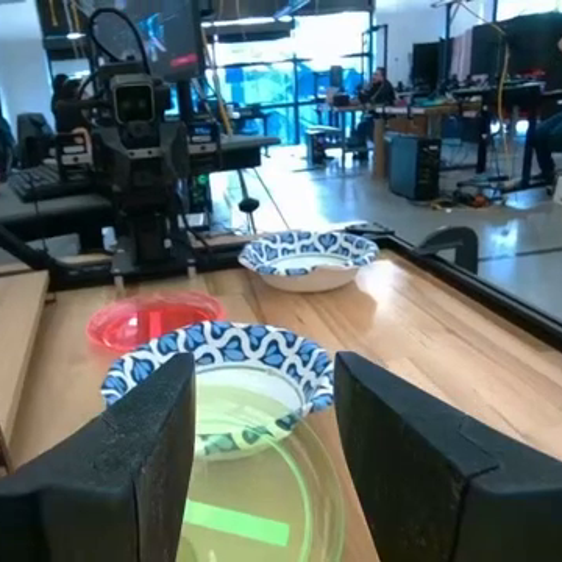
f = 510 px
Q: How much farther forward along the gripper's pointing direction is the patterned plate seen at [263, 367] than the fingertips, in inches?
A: 11.9in
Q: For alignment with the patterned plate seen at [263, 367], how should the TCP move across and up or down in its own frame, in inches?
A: right 1.0in, down 6.8in
